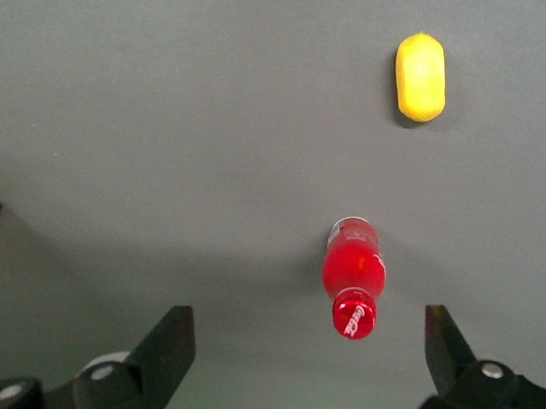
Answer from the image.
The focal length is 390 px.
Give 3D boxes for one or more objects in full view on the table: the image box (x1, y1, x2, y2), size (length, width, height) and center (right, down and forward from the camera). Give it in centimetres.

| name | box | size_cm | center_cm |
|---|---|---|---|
| red plastic bottle | [323, 217, 386, 340] | [4.7, 4.2, 18.6] | [6.8, 4.4, 33.1] |

